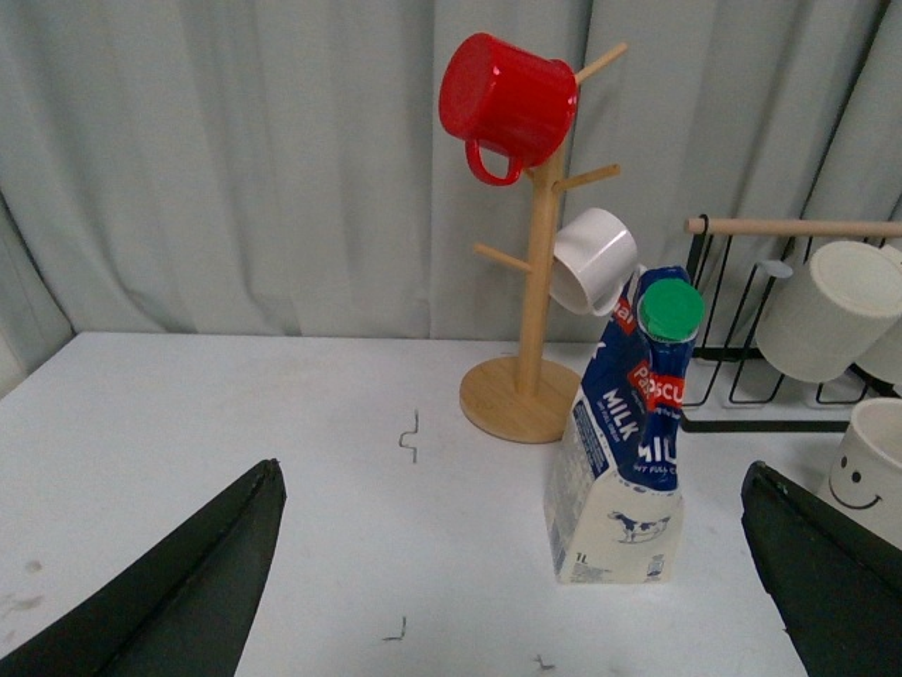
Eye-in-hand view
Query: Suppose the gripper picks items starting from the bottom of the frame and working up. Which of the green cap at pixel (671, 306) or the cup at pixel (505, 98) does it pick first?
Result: the green cap
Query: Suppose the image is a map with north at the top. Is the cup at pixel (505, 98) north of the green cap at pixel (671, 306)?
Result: yes
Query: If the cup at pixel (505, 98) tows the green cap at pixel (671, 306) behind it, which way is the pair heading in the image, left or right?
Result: left
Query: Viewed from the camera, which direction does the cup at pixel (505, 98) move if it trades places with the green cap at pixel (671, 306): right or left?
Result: right
